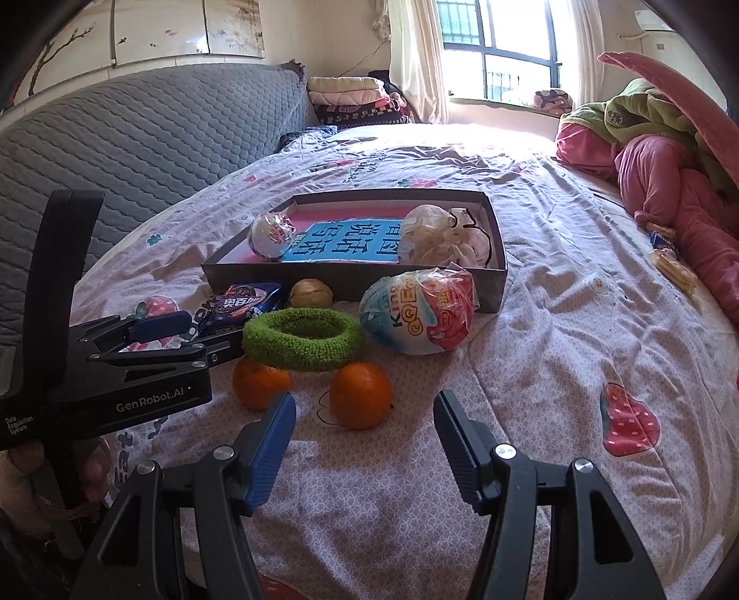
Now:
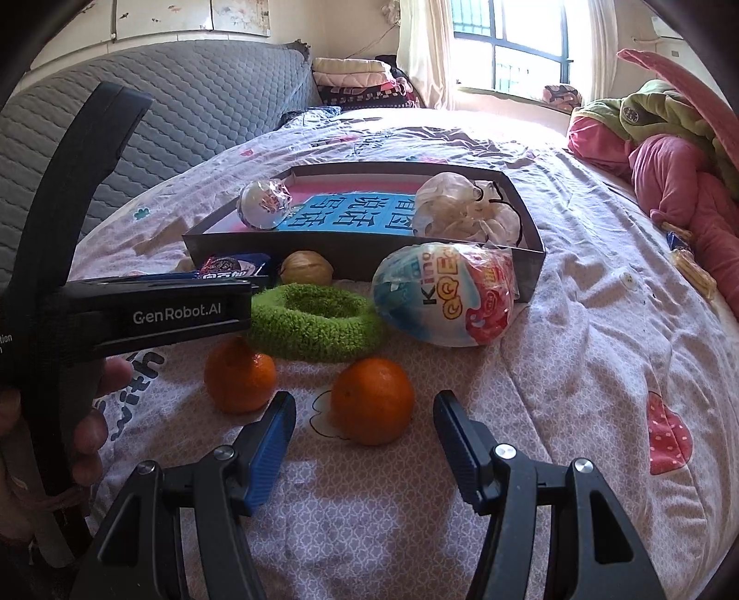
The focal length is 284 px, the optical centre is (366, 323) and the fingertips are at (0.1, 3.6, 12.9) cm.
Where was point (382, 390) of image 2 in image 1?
[363, 387]
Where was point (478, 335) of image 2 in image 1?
[442, 344]
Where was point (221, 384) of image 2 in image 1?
[245, 387]
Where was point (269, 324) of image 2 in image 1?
[271, 343]
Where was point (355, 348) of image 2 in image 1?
[331, 360]
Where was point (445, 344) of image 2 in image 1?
[416, 353]
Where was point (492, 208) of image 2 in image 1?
[466, 232]
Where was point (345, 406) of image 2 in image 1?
[337, 401]
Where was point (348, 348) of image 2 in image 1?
[325, 361]
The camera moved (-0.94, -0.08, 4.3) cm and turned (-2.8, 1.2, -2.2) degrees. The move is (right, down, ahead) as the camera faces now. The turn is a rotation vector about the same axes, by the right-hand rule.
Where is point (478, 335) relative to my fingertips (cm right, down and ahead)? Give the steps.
Same point in image 1: (442, 344)
Lens distortion: too large to triangulate
Depth by eye ≈ 12.5 cm
Right of the camera ≈ 5.2 cm
Down from the camera ≈ 0.6 cm
From the fingertips = (right, down, depth) - fingertips = (5.2, 0.6, 12.5) - (0.1, 3.6, 12.9) = (5.1, -3.0, -0.4) cm
Would closing now pinch that exact spot? no
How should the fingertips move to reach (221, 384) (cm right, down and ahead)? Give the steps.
Same point in image 1: (245, 387)
Lens distortion: too large to triangulate
Depth by eye ≈ 12.5 cm
Right of the camera ≈ -7.2 cm
Down from the camera ≈ 3.0 cm
From the fingertips = (right, down, depth) - fingertips = (-7.2, 3.0, 12.5) - (0.1, 3.6, 12.9) = (-7.3, -0.6, -0.4) cm
Would closing now pinch that exact spot? no
